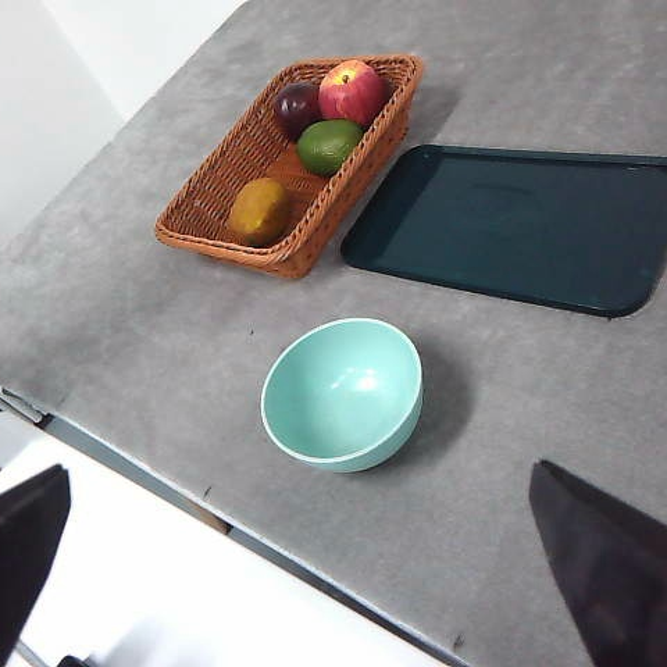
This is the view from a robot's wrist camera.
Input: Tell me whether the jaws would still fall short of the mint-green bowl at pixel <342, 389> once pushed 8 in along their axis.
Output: yes
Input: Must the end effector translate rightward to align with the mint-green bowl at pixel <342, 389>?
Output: yes
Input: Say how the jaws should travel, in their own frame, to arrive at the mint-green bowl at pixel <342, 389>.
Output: right by 1.3 in, down by 6.0 in and forward by 13.6 in
